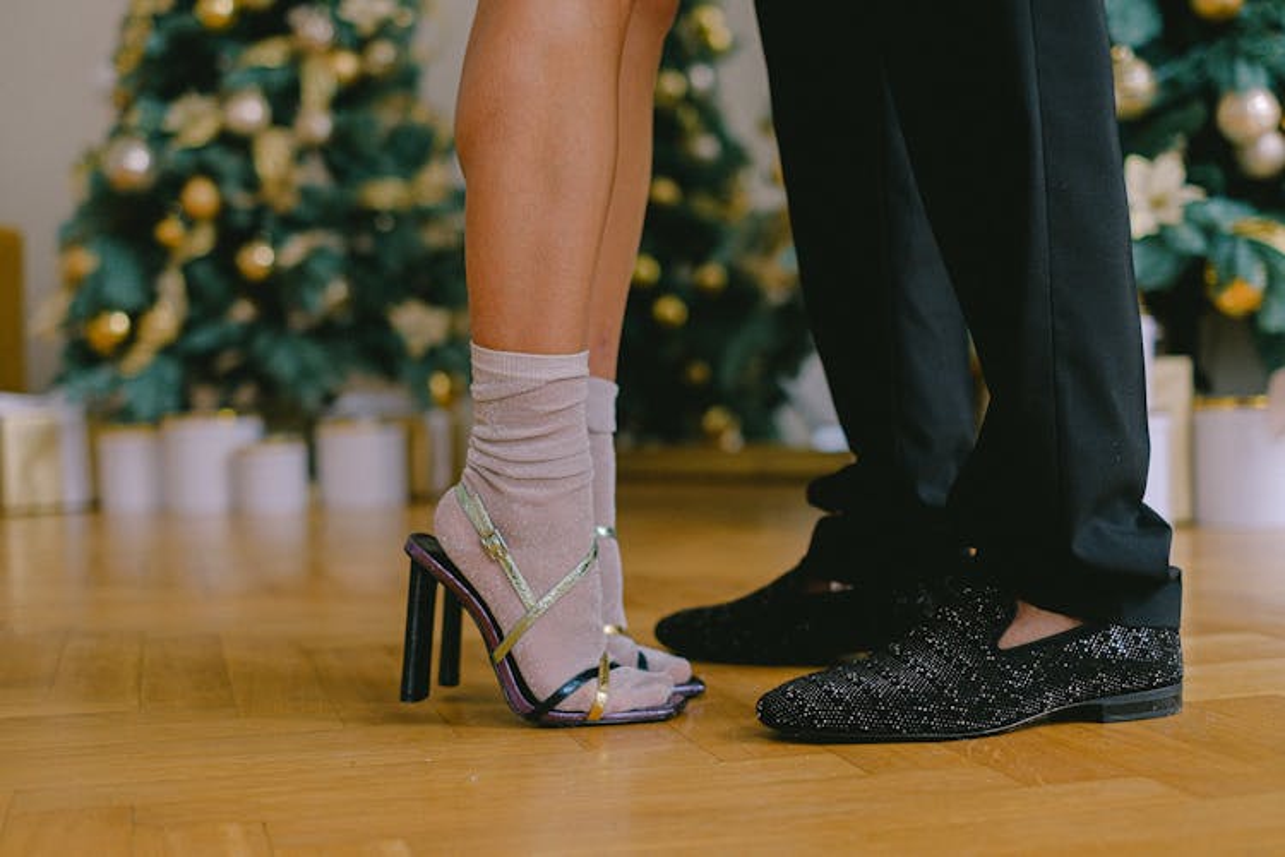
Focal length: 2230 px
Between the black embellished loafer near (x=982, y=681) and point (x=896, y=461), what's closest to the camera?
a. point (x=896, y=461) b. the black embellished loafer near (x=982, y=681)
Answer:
b.
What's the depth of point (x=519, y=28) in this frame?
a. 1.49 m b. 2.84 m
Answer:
a.
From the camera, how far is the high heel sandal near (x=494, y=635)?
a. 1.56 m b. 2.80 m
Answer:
a.
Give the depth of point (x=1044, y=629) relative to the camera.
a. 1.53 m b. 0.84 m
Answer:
a.
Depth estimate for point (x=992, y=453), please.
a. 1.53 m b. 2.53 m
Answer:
a.
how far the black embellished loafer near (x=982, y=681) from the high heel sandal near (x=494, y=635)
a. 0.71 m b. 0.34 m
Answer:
b.
